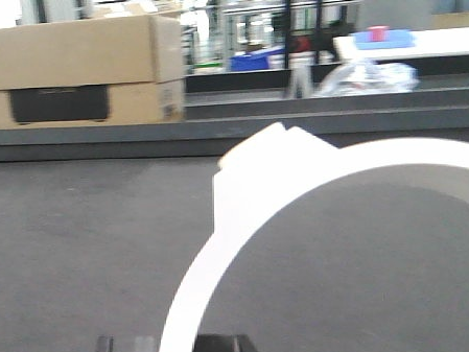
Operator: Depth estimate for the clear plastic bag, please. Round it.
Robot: The distance from the camera to the clear plastic bag is 176 centimetres.
